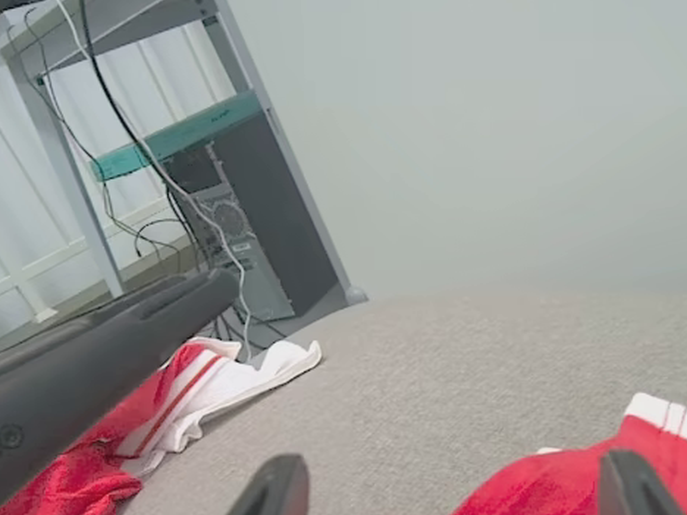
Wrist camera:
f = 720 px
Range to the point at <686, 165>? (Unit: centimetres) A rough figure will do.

roughly 66 cm

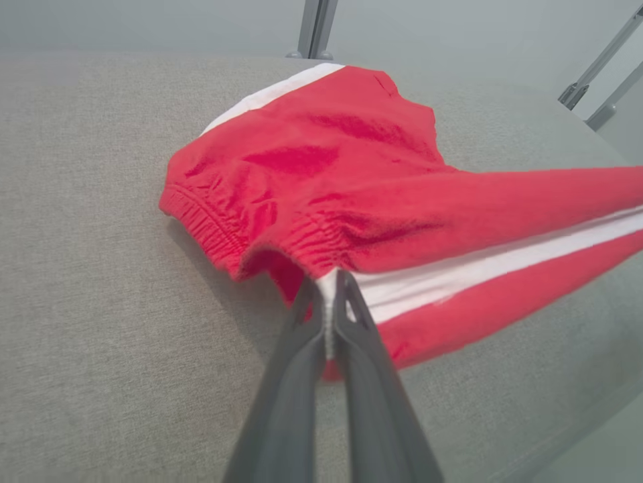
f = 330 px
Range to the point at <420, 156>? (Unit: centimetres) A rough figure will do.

roughly 33 cm

